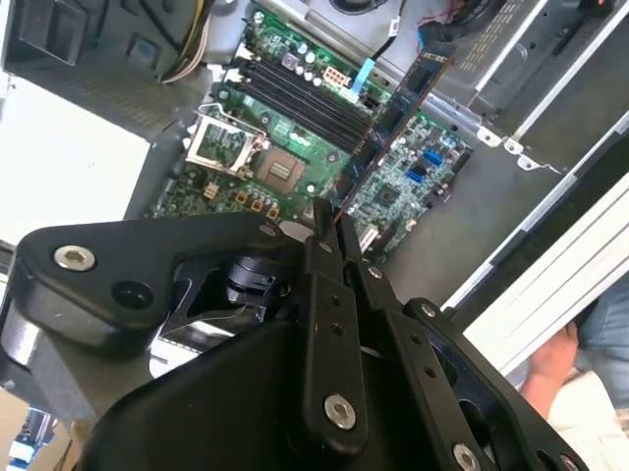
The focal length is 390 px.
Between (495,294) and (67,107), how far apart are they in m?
0.305

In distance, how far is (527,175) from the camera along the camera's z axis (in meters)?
0.308

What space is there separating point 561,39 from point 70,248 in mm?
424

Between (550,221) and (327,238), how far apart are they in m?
0.193

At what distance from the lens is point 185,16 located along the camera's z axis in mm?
331

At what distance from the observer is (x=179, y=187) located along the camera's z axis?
0.400 metres

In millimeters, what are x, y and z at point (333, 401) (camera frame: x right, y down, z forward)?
(3, 28, 64)

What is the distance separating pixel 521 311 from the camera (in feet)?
1.717

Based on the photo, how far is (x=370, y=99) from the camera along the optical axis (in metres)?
0.350

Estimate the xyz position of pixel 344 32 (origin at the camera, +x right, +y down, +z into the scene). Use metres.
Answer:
(0.027, -0.181, 0.345)

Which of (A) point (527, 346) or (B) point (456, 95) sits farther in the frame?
(A) point (527, 346)

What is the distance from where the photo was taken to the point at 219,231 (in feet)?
0.333

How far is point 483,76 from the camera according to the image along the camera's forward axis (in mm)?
234

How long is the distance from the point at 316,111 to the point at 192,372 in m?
0.327

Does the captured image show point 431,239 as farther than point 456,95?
Yes

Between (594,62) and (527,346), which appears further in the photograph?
(527,346)

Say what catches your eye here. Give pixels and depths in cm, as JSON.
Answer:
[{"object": "green motherboard", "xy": [393, 191], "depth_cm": 40.8}, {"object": "ram", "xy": [395, 111], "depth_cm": 14.2}]

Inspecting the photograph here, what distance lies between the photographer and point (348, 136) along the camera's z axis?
1.223ft
